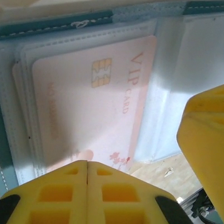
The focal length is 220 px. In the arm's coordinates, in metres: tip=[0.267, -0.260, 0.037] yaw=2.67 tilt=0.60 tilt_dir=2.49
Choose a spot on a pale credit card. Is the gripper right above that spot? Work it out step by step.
Pale credit card: at (77, 107)
Spot straight below the gripper: (75, 156)
Offset right in the image ≈ 0.002 m
Offset up in the image ≈ 0.028 m
Image right, in the arm's axes = (cos(yaw), sin(yaw)) = (cos(2.67), sin(2.67)) = (-0.891, 0.454)
Image up, in the arm's axes = (-sin(yaw), cos(yaw)) = (-0.454, -0.891)
Move = offset right × image right + offset up × image up = 0.002 × (-0.891, 0.454) + 0.028 × (-0.454, -0.891) = (-0.014, -0.024) m
Goal = tip + move = (0.267, -0.260) + (-0.014, -0.024) = (0.253, -0.284) m
Distance to move = √((-0.014)² + (-0.024)²) = 0.028 m
Lined up (within 0.02 m)? 0.028 ≥ 0.02, so no
